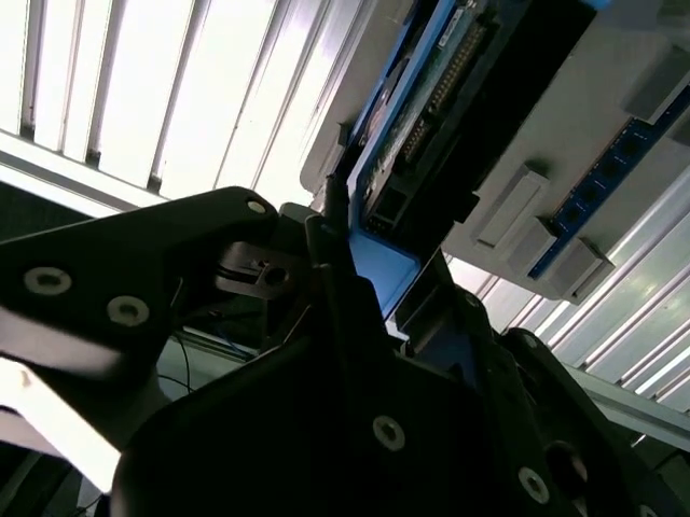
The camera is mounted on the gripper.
The actual distance between point x=471, y=77 and point x=676, y=114 is close to 179 mm.
The distance from the camera to point x=474, y=196 is 108 mm.
In this photo, of point x=471, y=77 and point x=116, y=436, the one closer to the camera is point x=116, y=436.
The vector from point x=116, y=436 to point x=474, y=196 has a length of 91 mm.
Straight-line distance, point x=297, y=100 to point x=596, y=200: 180 mm.
Comparing point x=676, y=114 with point x=84, y=163, the nearer to the camera is point x=676, y=114.
From the viewpoint of this photo, point x=297, y=100 is 245 mm away.
The range from the camera to point x=596, y=200 is 239 mm.
